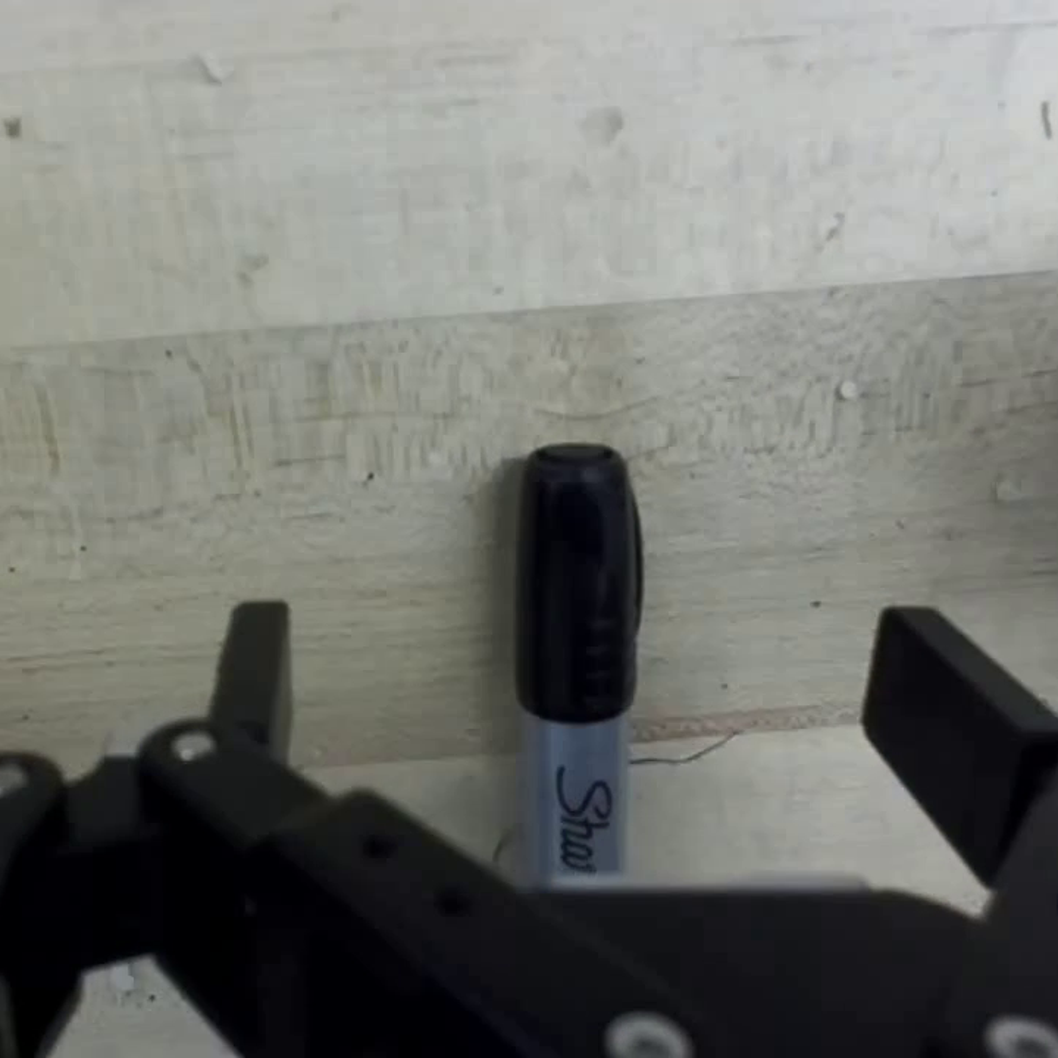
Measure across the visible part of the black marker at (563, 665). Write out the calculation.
Actual size ≈ 2.2 cm
Endpoints: (516, 665), (635, 665)
Apparent size = 635 - 516 = 119 px
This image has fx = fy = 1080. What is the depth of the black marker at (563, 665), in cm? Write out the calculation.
Depth = focal length · actual size / apparent size = 1080 · 2.2 / 119 = 20.0 cm
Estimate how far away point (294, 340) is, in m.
0.199
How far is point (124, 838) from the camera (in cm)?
11.1
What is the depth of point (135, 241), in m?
0.192
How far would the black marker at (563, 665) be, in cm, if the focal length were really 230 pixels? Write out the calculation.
Depth = focal length · actual size / apparent size = 230 · 2.2 / 119 = 4.3 cm
